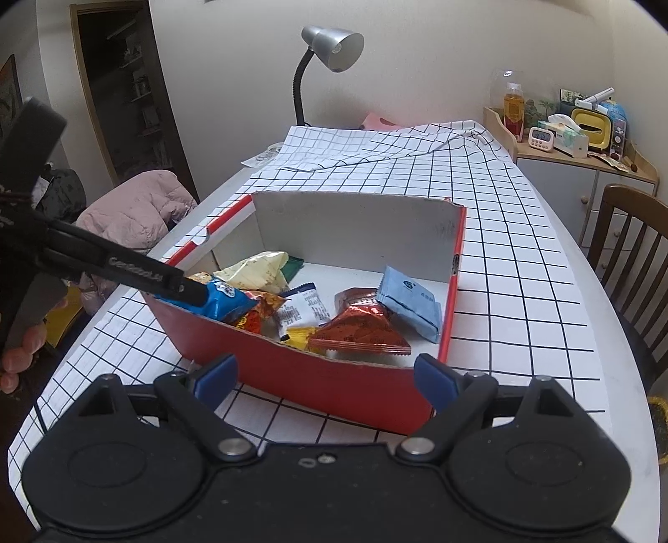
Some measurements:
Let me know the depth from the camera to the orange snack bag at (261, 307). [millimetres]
311 mm

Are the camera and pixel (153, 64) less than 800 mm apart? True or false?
False

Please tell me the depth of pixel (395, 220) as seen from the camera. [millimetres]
351 mm

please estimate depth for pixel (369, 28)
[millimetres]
793 mm

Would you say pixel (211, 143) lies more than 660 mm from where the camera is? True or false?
True

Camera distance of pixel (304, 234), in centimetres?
41.8 cm

